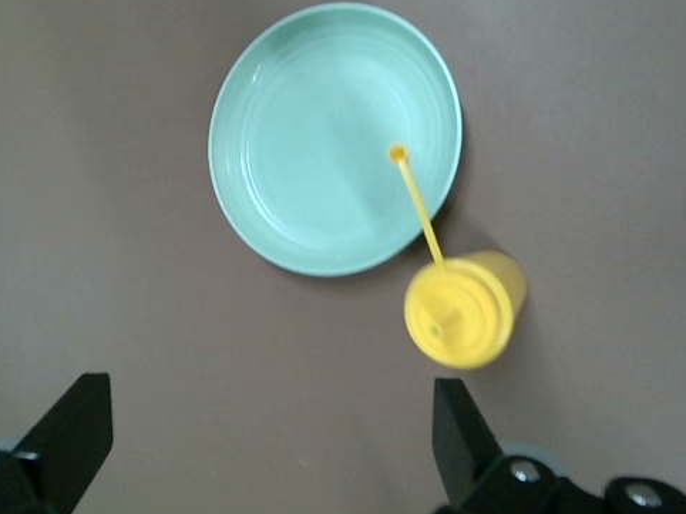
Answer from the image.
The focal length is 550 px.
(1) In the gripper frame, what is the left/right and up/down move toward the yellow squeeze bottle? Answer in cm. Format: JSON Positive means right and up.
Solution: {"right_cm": 7.5, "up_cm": 0.2}
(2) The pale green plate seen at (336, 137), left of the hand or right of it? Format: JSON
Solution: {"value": "right"}
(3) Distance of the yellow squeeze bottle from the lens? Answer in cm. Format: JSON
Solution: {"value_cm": 23.1}
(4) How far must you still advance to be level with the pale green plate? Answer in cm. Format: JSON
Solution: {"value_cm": 26.5}
